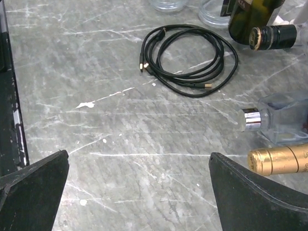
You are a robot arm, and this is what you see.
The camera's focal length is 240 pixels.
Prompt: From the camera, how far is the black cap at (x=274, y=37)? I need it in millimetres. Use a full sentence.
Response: The camera is separated from the black cap at (x=274, y=37) by 293 mm.

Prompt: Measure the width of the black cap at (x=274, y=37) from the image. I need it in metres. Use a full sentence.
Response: The width of the black cap at (x=274, y=37) is 0.028 m.

